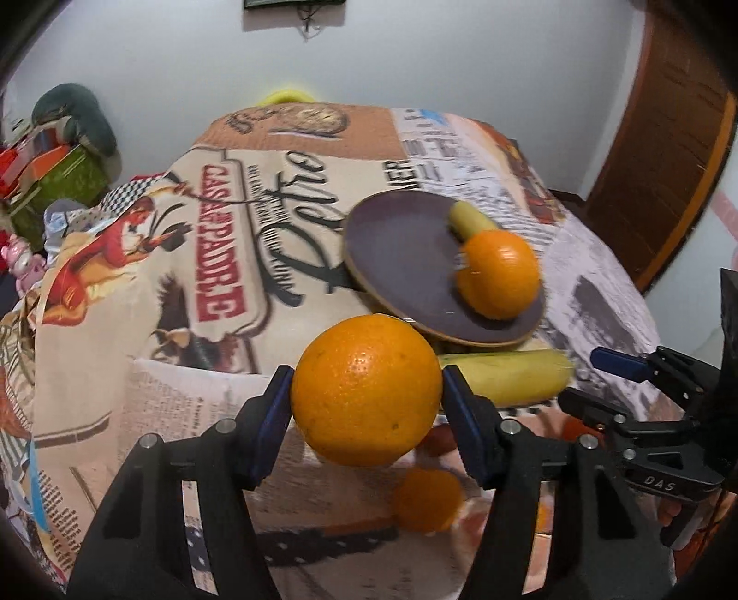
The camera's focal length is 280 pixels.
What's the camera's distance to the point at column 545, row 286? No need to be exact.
25 cm.
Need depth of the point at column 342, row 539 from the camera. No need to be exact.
11 cm.
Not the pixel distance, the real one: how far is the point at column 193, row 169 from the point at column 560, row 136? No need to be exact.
196 cm.
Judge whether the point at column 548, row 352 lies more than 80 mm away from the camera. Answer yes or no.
Yes.
